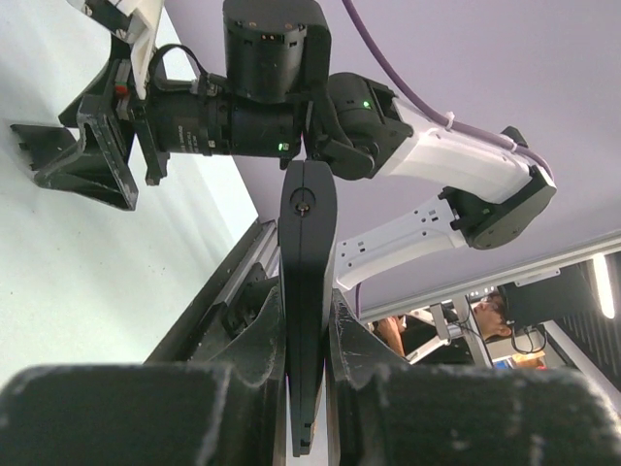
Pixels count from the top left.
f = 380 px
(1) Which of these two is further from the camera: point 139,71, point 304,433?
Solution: Point 139,71
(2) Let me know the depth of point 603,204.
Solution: About 802 millimetres
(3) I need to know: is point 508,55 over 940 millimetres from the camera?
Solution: No
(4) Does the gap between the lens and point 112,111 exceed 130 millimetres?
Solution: Yes
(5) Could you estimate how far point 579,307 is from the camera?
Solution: About 959 millimetres
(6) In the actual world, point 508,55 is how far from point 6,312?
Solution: About 829 millimetres
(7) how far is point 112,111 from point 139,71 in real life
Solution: About 33 millimetres
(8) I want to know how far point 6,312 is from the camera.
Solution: About 254 millimetres
